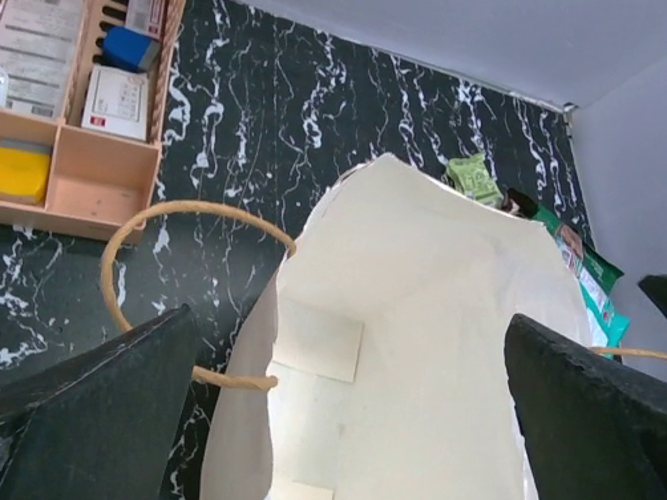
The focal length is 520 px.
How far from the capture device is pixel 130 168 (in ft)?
1.652

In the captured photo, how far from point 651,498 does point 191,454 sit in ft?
1.553

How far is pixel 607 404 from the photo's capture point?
0.086 meters

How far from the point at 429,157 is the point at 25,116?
51.7 cm

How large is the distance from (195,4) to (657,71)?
77.3cm

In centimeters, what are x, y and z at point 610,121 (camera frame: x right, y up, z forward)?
(52.0, 24.1, 95.3)

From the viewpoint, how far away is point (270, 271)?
58.5cm

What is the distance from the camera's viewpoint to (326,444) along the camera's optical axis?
0.542m

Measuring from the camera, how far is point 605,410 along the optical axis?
8.7 centimetres

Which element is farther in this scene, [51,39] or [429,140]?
[429,140]

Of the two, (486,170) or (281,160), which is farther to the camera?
(486,170)

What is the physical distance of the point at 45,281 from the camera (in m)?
0.480

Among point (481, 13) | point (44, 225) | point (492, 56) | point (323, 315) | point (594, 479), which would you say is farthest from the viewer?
point (492, 56)

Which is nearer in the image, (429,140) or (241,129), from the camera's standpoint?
(241,129)

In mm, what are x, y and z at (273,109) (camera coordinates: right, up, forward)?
(-76, 178, 668)

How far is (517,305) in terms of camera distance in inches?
13.94

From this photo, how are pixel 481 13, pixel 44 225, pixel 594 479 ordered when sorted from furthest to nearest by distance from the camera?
pixel 481 13, pixel 44 225, pixel 594 479

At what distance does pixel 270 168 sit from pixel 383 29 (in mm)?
321

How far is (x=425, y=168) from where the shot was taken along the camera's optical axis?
2.484ft

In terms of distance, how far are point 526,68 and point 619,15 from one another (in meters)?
0.158

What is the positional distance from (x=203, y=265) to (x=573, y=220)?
64.3cm

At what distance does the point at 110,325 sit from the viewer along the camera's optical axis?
492mm

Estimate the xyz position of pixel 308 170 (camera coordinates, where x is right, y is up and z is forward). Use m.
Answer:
(-0.030, 0.099, 0.659)
